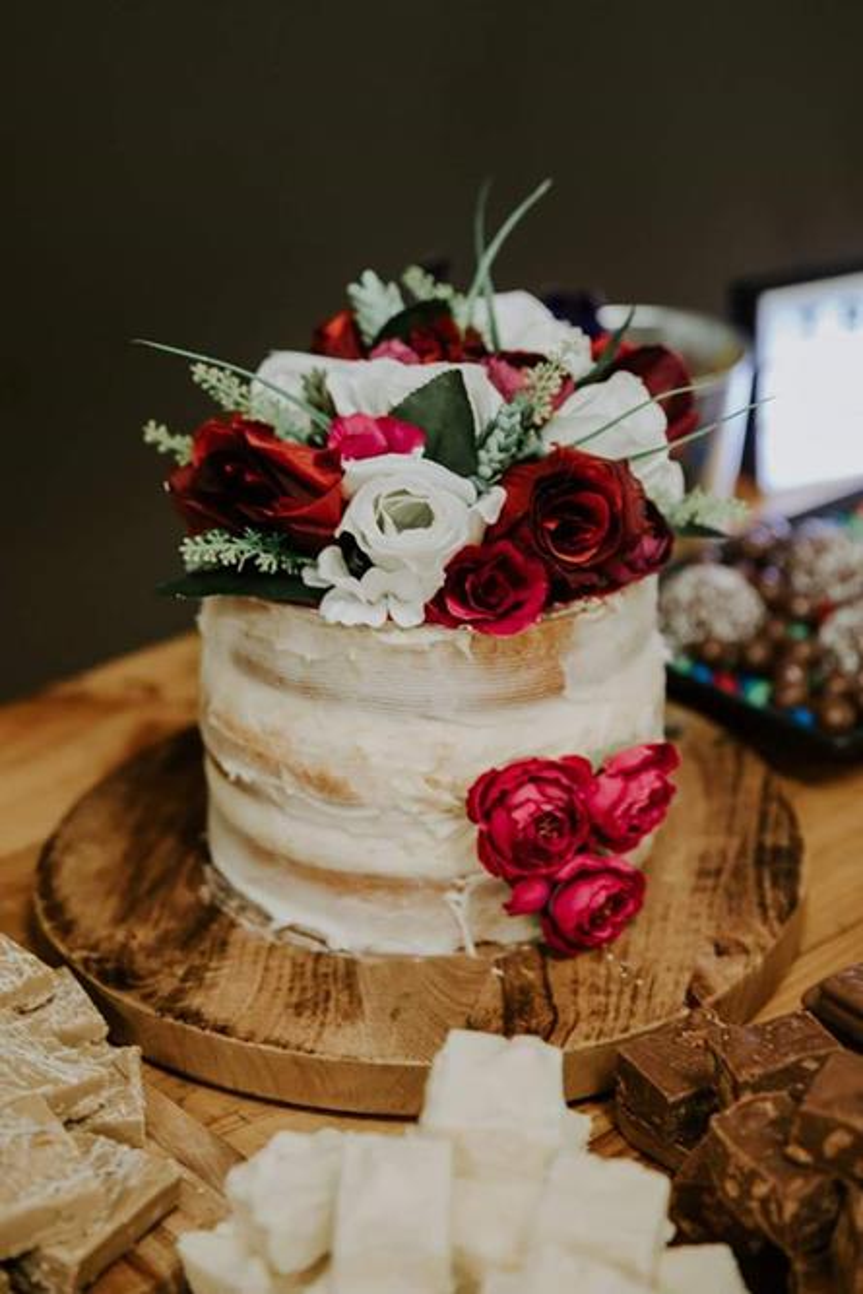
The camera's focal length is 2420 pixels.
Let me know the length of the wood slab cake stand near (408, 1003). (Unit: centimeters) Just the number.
26.3
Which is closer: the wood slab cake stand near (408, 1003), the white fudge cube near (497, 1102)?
white fudge cube
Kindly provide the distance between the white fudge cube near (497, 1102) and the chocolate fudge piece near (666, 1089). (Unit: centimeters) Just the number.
8.6
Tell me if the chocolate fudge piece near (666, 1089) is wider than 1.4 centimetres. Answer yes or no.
Yes.
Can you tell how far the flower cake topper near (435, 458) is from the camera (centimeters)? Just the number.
83.1
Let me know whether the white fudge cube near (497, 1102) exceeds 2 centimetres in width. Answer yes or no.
Yes.
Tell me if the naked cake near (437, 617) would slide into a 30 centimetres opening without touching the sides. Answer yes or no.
Yes.
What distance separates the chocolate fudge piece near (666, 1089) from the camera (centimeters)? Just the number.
77.8
